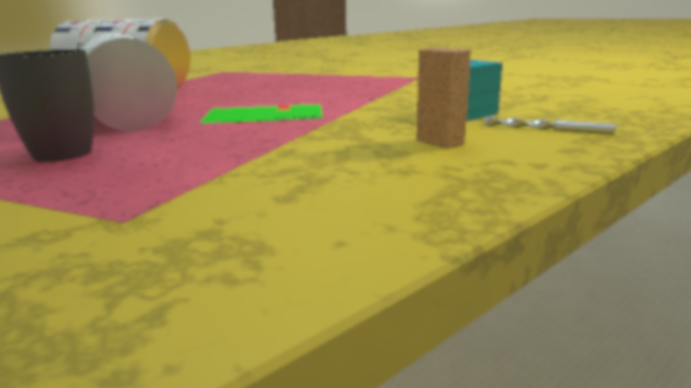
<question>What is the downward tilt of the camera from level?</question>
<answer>20 deg.</answer>
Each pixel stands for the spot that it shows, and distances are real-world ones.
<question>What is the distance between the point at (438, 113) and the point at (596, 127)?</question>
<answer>9.7 cm.</answer>
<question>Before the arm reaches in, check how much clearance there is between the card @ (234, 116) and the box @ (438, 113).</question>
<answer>8.8 cm.</answer>
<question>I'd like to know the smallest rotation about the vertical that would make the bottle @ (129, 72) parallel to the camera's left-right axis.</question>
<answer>62 deg.</answer>
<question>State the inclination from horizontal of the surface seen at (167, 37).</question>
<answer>90 deg.</answer>
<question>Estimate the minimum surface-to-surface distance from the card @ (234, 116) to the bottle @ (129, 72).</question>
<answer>2.1 cm.</answer>
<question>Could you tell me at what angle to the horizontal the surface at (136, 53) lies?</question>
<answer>90 deg.</answer>
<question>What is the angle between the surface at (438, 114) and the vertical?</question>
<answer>0 deg.</answer>
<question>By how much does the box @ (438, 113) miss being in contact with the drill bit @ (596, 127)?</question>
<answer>4.2 cm.</answer>
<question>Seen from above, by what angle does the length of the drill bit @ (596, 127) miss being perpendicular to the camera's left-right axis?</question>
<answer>65 deg.</answer>
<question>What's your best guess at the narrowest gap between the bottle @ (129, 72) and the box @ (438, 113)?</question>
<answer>16.3 cm.</answer>
